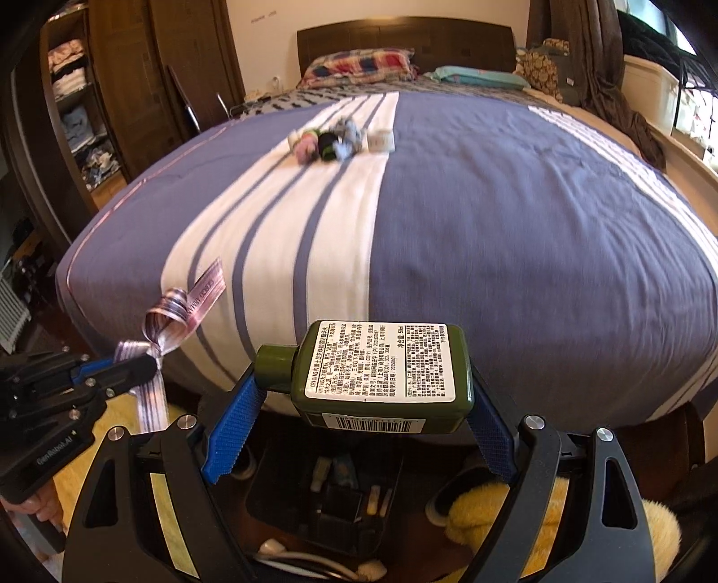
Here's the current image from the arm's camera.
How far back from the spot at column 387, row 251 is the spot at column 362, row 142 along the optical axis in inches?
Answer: Roughly 5.6 inches
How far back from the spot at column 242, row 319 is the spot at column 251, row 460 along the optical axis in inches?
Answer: Roughly 12.1 inches
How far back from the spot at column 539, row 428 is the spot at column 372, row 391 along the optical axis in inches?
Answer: Roughly 0.9 inches
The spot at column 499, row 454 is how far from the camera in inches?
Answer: Roughly 2.6 inches
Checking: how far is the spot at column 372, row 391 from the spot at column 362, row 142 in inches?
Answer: Roughly 12.8 inches
